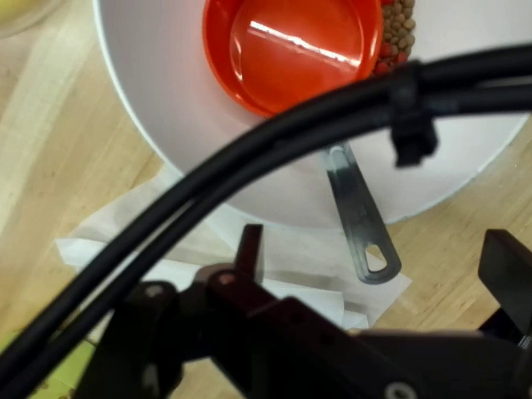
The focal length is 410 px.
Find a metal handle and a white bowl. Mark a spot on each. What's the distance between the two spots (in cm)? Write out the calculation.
Metal handle: pixel (360, 218), depth: about 17.6 cm
White bowl: pixel (190, 119), depth: about 18.6 cm
Offset in the image plane: about 8.8 cm
Depth offset = 18.6 - 17.6 = 1.0 cm
Straight-line distance = sqrt(offset in the image plane^2 + depth offset^2) = sqrt(8.8^2 + 1.0^2) = 8.9 cm
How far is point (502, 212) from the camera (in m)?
0.260
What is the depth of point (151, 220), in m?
0.098
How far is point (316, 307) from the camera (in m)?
0.262
